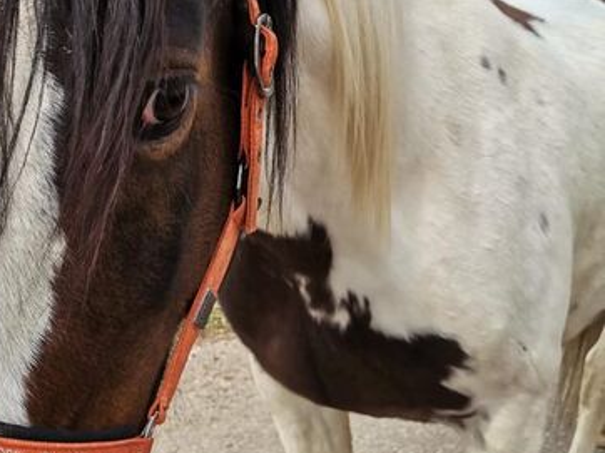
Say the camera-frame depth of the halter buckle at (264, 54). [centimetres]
approx. 94.8 centimetres

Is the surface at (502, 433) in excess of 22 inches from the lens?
yes

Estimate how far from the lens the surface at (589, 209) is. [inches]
approx. 51.4 inches

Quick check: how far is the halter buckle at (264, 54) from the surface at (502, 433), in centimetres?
approx. 47.7 centimetres

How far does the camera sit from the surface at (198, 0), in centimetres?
approx. 90.2 centimetres

